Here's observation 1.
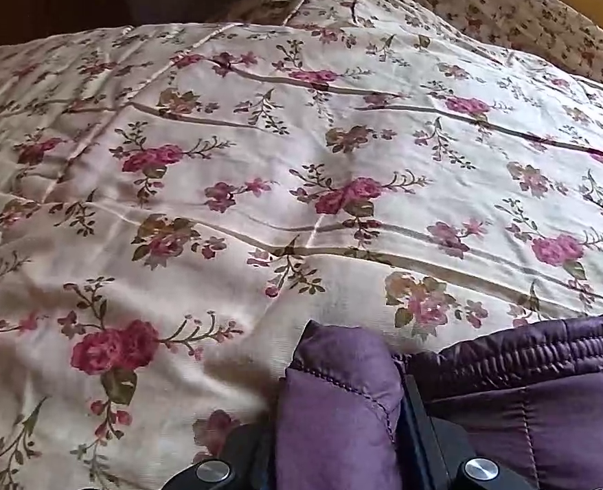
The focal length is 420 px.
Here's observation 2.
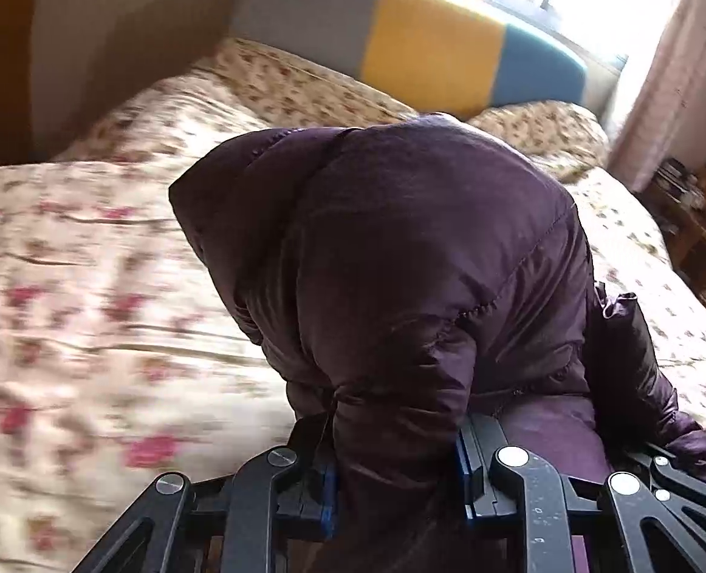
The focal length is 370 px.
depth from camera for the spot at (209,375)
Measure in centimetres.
21.3 centimeters.

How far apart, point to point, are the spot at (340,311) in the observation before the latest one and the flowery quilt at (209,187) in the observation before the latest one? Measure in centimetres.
8.6 centimeters.

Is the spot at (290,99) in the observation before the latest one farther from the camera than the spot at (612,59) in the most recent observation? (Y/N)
N.

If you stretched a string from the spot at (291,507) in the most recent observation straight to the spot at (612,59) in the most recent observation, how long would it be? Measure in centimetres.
184.0 centimeters.

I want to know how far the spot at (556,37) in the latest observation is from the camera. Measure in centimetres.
106.9 centimeters.

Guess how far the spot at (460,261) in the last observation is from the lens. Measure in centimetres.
8.8 centimeters.

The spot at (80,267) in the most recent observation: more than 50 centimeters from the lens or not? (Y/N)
N.

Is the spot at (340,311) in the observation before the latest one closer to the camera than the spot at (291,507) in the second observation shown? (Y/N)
N.

